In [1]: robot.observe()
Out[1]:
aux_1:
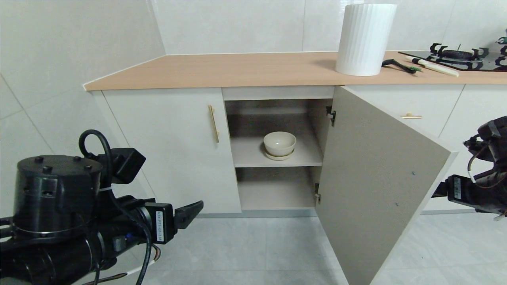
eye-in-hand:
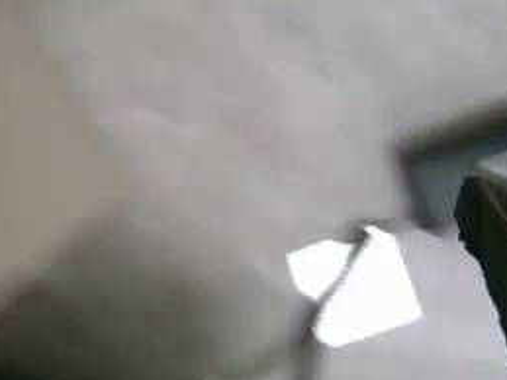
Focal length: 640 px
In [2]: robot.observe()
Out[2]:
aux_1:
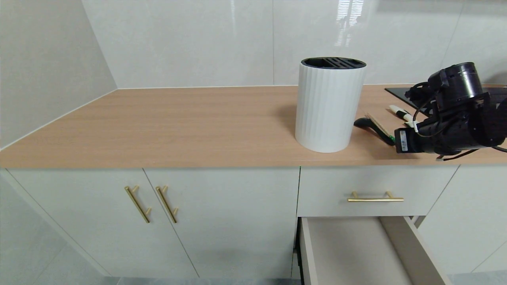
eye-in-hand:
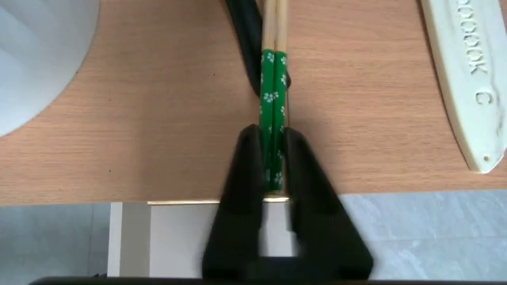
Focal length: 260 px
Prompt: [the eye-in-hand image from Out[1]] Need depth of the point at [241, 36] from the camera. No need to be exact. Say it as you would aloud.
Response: Seventy-one centimetres

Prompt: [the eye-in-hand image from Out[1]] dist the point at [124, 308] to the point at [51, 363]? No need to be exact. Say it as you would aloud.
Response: Eleven centimetres

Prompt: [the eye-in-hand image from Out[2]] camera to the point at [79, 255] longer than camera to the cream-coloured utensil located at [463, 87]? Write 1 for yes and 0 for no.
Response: 1

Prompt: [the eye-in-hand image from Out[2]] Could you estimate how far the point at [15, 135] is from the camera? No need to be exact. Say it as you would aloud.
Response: Fourteen centimetres

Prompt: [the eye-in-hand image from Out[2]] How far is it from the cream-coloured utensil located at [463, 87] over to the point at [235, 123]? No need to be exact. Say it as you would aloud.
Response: Fourteen centimetres

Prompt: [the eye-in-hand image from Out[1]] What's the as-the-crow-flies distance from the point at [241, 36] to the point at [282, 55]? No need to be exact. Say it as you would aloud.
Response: Five centimetres

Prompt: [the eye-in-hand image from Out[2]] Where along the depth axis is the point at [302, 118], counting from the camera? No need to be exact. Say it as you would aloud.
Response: Fifteen centimetres

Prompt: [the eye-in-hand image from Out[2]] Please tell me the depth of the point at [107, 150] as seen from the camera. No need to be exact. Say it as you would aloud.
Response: Fourteen centimetres

